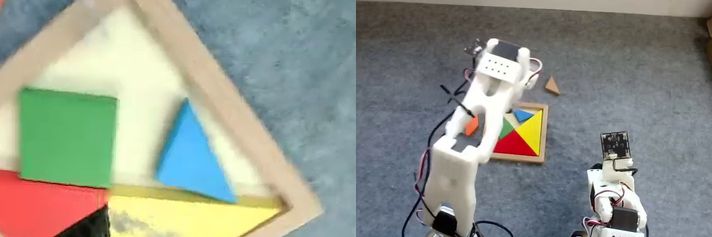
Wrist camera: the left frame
The green square located at (68, 138) — how wide is it in reality, in m? Tell me briefly.
The green square located at (68, 138) is roughly 0.036 metres across.
